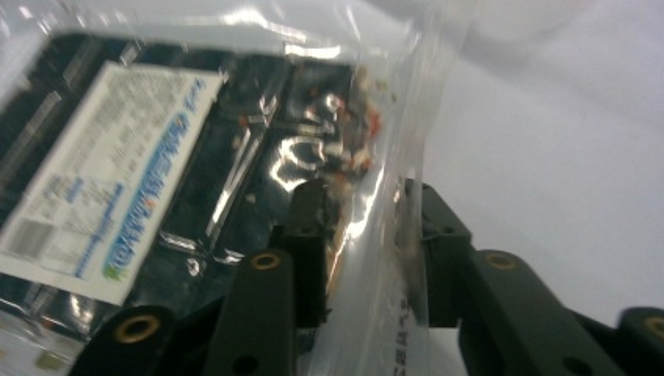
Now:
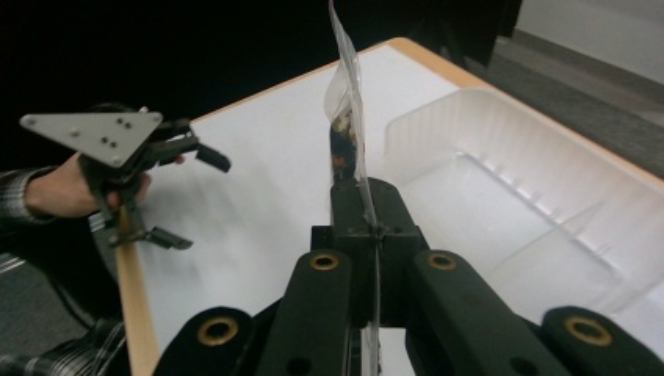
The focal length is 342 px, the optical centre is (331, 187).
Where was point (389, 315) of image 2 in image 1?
on the gripper
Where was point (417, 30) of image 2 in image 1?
out of view
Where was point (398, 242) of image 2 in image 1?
on the gripper
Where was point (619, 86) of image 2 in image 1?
out of view
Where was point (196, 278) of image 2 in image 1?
out of view
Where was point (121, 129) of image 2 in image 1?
out of view
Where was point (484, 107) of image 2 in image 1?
out of view
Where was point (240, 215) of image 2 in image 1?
out of view
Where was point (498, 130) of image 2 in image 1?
out of view
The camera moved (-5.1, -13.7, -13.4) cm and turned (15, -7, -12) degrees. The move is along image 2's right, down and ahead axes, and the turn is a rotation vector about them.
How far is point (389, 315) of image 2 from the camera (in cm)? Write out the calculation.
Match in image 1: it moves with the camera, so can't triangulate
Depth ≈ 7.9 cm
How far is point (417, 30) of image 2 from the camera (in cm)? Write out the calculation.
Match in image 1: out of view, so can't triangulate
Depth ≈ 149.9 cm
